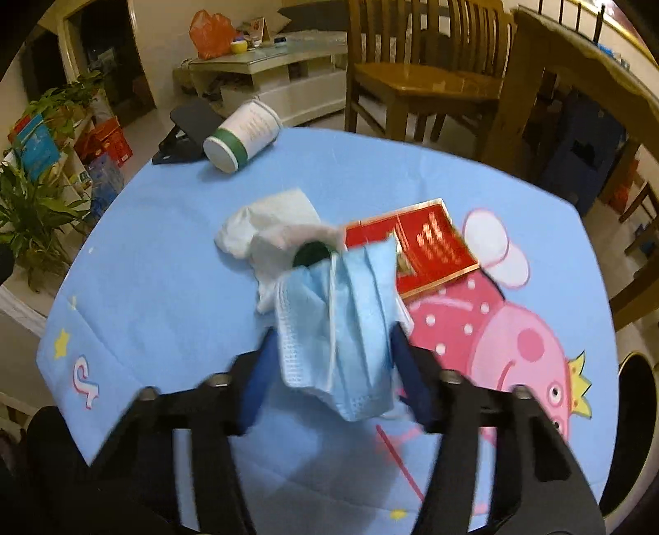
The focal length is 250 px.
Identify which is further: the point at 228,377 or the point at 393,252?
the point at 393,252

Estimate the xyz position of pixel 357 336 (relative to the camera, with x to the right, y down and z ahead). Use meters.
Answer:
(0.011, 0.031, 0.107)

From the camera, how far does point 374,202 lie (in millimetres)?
214

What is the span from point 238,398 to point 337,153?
0.840ft

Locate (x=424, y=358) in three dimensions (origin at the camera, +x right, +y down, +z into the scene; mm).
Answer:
(35, 36, 87)

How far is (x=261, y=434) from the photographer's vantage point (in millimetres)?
119

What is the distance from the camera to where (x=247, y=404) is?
7.2cm

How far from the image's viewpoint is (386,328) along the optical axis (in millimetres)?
108

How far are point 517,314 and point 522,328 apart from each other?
1.1cm

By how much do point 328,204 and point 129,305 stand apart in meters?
0.202

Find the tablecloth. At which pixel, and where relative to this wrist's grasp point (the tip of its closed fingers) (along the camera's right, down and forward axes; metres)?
(173, 263), offset (-0.141, -0.037, 0.061)

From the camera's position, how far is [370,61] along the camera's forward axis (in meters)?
0.735

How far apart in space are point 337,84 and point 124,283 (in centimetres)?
144.1

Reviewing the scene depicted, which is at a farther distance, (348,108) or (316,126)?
(316,126)

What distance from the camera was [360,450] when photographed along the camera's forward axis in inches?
4.42

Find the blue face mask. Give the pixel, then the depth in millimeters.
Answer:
[341, 317], 111 millimeters

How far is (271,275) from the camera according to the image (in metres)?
0.169

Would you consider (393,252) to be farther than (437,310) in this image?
No

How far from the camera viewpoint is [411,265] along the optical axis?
0.524ft
